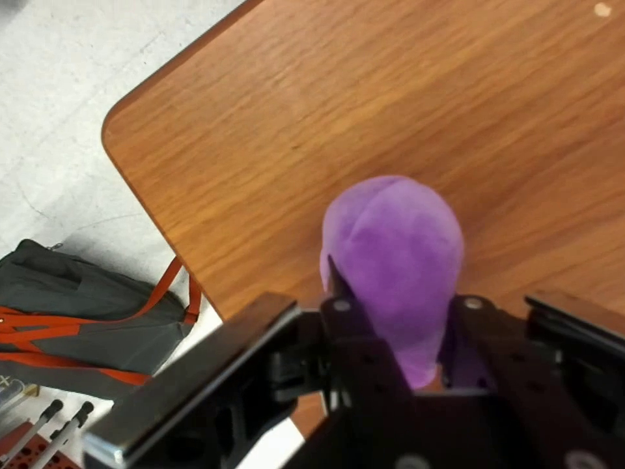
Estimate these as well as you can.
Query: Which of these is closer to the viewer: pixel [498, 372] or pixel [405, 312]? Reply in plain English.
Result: Pixel [498, 372] is closer.
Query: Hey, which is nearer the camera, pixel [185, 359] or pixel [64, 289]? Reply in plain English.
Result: The closer one is pixel [185, 359].
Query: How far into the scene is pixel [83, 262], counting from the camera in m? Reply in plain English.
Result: It's roughly 1.120 metres from the lens.
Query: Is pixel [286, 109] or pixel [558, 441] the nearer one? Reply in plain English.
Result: The nearer one is pixel [558, 441].
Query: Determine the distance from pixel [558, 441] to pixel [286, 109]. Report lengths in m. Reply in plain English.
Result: My estimate is 0.153 metres.
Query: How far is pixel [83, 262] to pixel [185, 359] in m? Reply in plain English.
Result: Roughly 1.139 metres.
